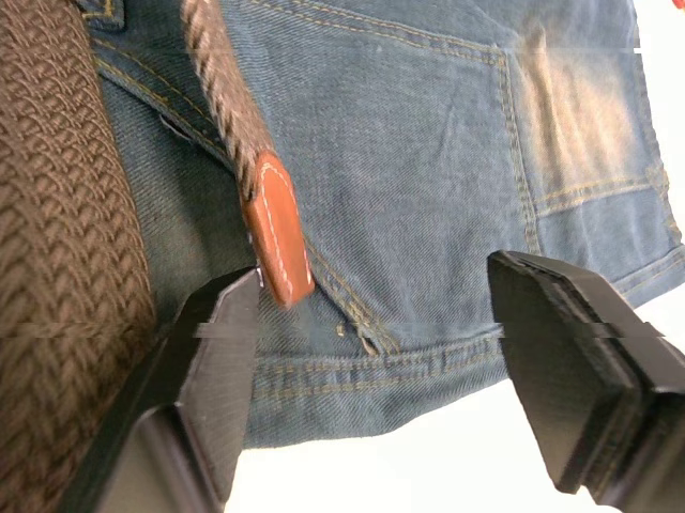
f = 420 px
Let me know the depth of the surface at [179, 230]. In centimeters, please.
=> 11.5 cm
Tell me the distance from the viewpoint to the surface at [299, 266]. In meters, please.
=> 0.110 m
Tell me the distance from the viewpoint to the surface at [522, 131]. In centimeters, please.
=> 24.9 cm
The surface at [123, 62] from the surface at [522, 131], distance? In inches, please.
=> 8.5 in
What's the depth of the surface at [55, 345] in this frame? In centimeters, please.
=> 6.7 cm
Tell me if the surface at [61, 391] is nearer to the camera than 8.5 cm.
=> yes
